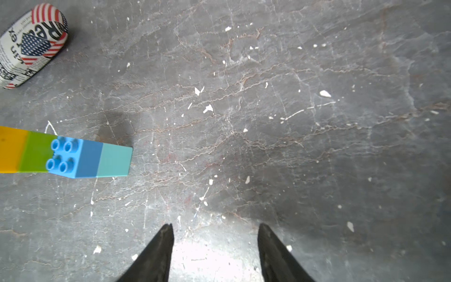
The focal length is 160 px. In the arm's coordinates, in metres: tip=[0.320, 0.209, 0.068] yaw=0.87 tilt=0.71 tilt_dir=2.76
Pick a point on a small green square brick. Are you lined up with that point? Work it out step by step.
Small green square brick: at (116, 155)
Spot straight below the gripper: (233, 211)
Error right in the picture ≈ -0.122 m
Error up in the picture ≈ 0.050 m
Picture right, in the arm's axes = (cos(yaw), sin(yaw)) = (cos(0.87), sin(0.87)) = (0.645, 0.764)
Picture up, in the arm's axes = (-sin(yaw), cos(yaw)) = (-0.764, 0.645)
Move = error right · picture right + error up · picture up = -0.122 · (0.645, 0.764) + 0.050 · (-0.764, 0.645) = (-0.117, -0.061) m
Target = tip + move = (0.320, 0.209) + (-0.117, -0.061) = (0.203, 0.148) m
Distance to move = √((-0.117)² + (-0.061)²) = 0.132 m
Lined up (within 0.02 m)? 0.132 ≥ 0.02, so no
